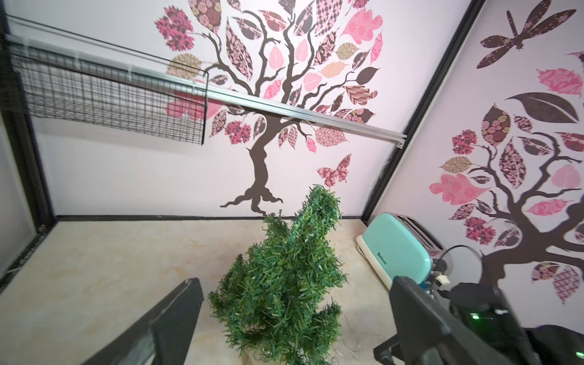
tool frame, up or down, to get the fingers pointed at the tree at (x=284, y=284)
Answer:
Down.
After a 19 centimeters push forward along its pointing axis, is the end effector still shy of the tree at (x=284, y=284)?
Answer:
No.
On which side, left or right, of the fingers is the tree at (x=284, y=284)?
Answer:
Left.
